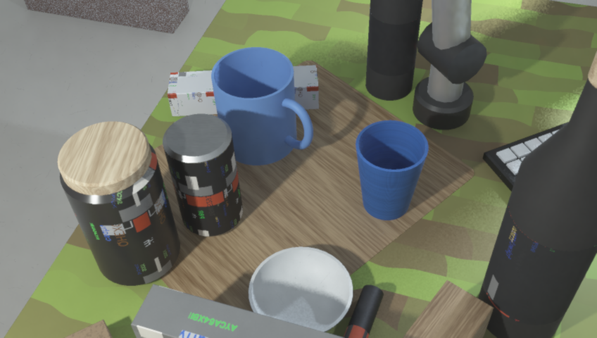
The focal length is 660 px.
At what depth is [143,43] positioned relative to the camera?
6.544 ft

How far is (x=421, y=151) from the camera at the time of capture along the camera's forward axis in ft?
2.199

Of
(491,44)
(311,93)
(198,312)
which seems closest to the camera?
(198,312)

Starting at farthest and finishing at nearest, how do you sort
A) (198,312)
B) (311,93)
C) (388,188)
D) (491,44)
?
(491,44)
(311,93)
(388,188)
(198,312)

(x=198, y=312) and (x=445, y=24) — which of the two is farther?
(x=445, y=24)

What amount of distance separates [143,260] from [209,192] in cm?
9.0

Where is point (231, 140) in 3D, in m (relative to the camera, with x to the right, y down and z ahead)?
(-0.064, -0.027, 0.635)

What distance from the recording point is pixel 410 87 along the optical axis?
0.840 meters

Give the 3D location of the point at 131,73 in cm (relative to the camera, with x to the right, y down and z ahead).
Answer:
(-47.9, -27.3, 190.0)

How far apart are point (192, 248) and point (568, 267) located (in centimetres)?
36.5

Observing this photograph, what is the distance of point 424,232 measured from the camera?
2.287ft

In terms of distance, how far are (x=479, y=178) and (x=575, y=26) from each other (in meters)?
0.334

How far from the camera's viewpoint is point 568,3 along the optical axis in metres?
0.965

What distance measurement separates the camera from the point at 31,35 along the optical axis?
6.691ft

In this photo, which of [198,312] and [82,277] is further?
[82,277]

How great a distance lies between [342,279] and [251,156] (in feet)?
0.637

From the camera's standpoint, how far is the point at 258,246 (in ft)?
2.264

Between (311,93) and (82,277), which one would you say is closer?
(82,277)

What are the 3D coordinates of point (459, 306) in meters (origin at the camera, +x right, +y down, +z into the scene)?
(0.140, 0.120, 0.577)

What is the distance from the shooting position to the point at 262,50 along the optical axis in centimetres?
75.2

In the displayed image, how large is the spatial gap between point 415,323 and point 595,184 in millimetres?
195

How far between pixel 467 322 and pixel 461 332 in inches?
0.43

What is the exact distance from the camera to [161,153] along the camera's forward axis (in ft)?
2.576
